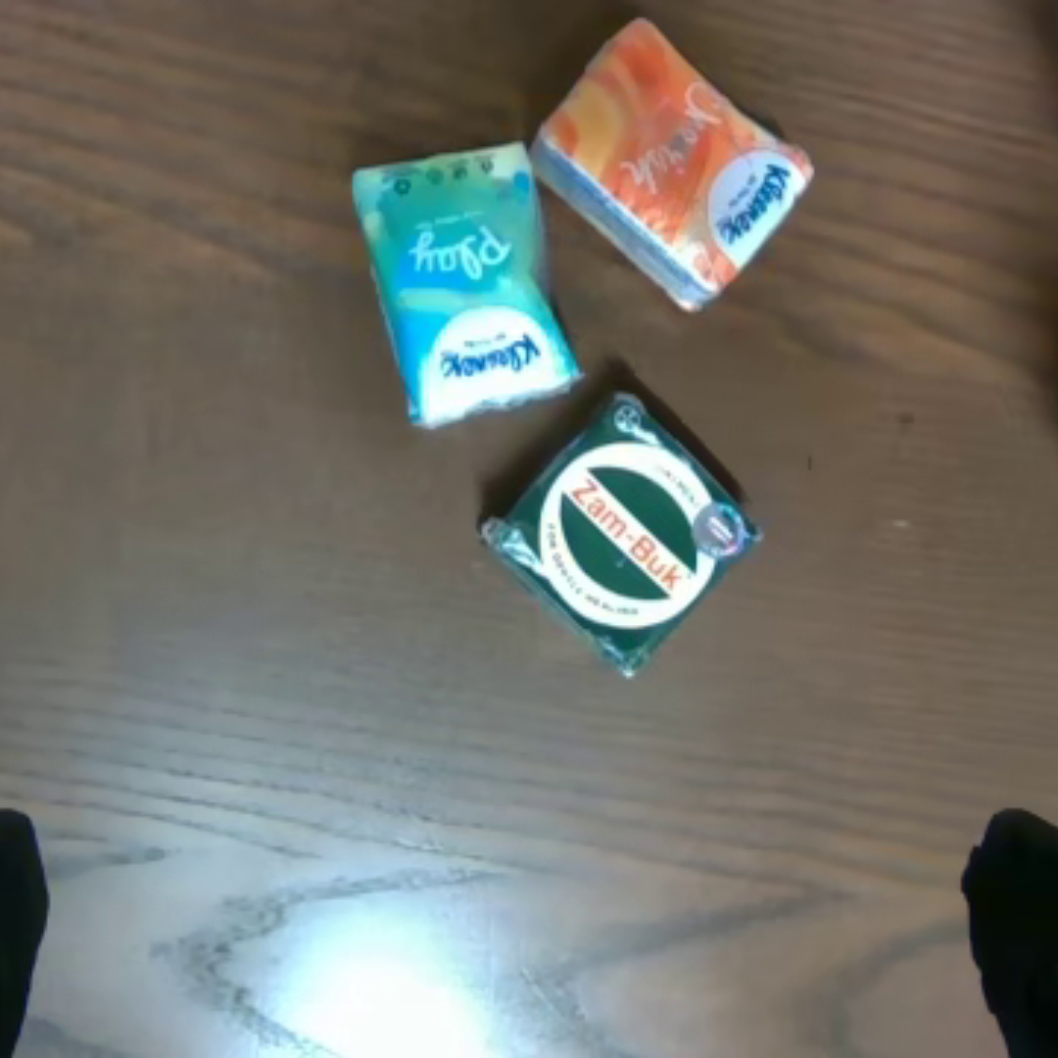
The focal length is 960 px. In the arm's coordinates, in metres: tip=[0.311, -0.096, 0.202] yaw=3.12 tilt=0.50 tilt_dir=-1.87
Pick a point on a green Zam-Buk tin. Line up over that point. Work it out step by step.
Green Zam-Buk tin: pixel (621, 539)
Where the gripper would land: (400, 649)
Offset right in the image ≈ 0.065 m
Offset up in the image ≈ 0.036 m
Image right, in the arm's axes = (cos(yaw), sin(yaw)) = (cos(3.12), sin(3.12)) = (-1.000, 0.022)
Image up, in the arm's axes = (-sin(yaw), cos(yaw)) = (-0.022, -1.000)
Move = offset right × image right + offset up × image up = 0.065 × (-1.000, 0.022) + 0.036 × (-0.022, -1.000) = (-0.066, -0.035) m
New position = tip + move = (0.311, -0.096) + (-0.066, -0.035) = (0.245, -0.131) m
Distance to move = √((-0.066)² + (-0.035)²) = 0.075 m
Already lined up (within 0.02 m)? 0.075 ≥ 0.02, so no
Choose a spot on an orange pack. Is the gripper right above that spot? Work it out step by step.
Orange pack: pixel (686, 180)
Where the gripper would land: (400, 649)
Offset right in the image ≈ 0.082 m
Offset up in the image ≈ 0.144 m
Image right, in the arm's axes = (cos(yaw), sin(yaw)) = (cos(3.12), sin(3.12)) = (-1.000, 0.022)
Image up, in the arm's axes = (-sin(yaw), cos(yaw)) = (-0.022, -1.000)
Move = offset right × image right + offset up × image up = 0.082 × (-1.000, 0.022) + 0.144 × (-0.022, -1.000) = (-0.085, -0.142) m
New position = tip + move = (0.311, -0.096) + (-0.085, -0.142) = (0.226, -0.238) m
Distance to move = √((-0.085)² + (-0.142)²) = 0.165 m
Lined up (within 0.02 m)? 0.165 ≥ 0.02, so no
